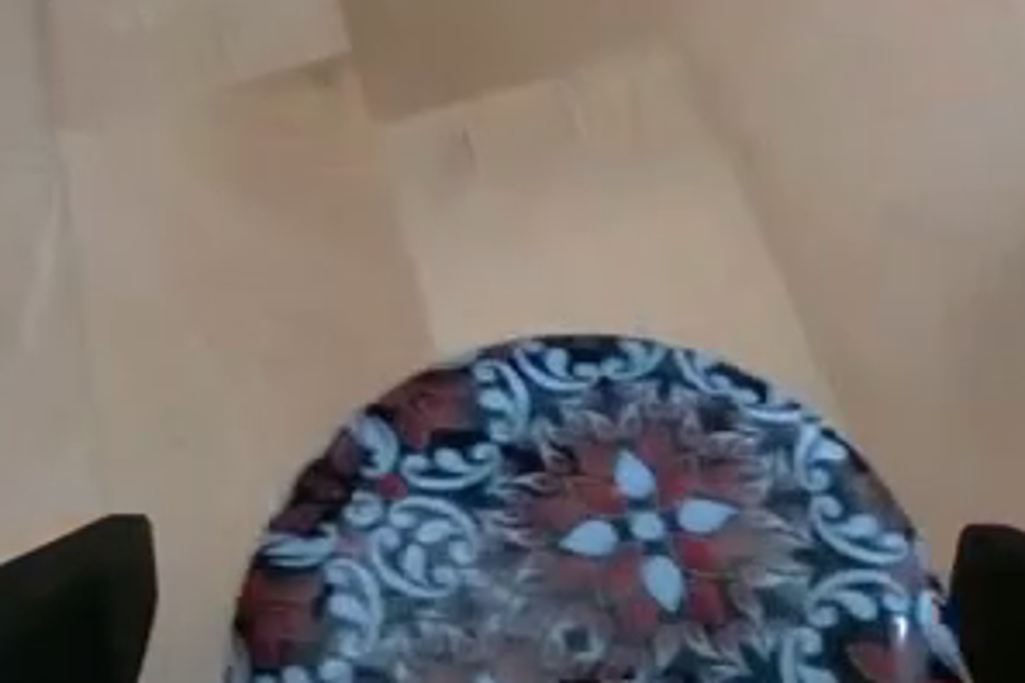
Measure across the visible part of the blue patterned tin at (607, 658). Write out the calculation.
True size ≈ 5.8 cm
Endpoints: (232, 658), (957, 658)
Apparent size = 957 - 232 = 725 px
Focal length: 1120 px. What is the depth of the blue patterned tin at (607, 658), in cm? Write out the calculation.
Depth = focal length × true size / apparent size = 1120 × 5.8 / 725 = 9.0 cm
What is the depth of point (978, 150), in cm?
15.6
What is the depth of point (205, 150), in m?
0.170
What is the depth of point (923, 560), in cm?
9.2
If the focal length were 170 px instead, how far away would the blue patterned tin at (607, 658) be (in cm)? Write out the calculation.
Depth = focal length × true size / apparent size = 170 × 5.8 / 725 = 1.4 cm
